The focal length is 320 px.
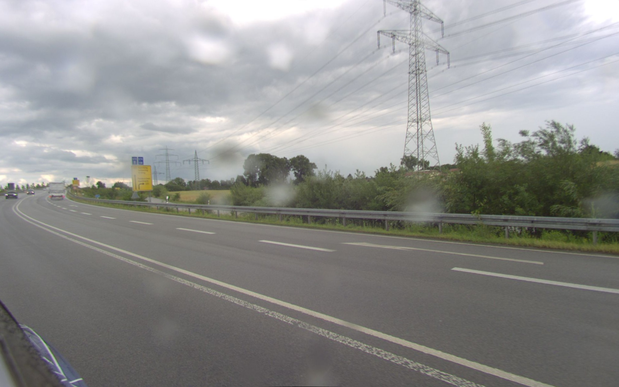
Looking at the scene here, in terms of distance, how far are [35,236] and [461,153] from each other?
17972mm

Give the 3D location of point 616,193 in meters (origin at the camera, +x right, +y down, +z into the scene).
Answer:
(11.28, 0.03, 11.62)

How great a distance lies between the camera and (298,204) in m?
22.4

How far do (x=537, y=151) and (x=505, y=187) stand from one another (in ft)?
7.88

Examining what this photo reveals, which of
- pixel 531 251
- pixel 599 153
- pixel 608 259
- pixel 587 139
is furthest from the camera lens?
pixel 587 139

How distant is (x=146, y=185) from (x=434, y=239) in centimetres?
3402

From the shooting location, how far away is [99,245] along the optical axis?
32.5 feet

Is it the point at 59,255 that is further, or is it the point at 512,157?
the point at 512,157

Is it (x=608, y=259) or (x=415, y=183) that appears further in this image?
(x=415, y=183)

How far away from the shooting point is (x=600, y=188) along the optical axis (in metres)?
11.7

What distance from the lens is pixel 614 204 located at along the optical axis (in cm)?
1195

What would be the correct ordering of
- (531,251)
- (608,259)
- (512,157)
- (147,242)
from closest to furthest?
(608,259) → (531,251) → (147,242) → (512,157)

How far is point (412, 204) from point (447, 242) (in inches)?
209

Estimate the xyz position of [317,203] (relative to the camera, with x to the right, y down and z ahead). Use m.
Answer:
(0.79, 0.73, 20.78)

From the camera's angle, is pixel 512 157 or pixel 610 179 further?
pixel 512 157

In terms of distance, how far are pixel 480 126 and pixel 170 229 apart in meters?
16.4

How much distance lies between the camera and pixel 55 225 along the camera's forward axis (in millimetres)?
16840

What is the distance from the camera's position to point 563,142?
13621 mm

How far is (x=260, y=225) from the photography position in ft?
51.5

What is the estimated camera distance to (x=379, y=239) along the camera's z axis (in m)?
10.6

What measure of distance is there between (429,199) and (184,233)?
428 inches

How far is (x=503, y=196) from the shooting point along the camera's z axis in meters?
14.0

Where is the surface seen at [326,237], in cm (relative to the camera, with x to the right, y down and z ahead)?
(74, 151, 1100)
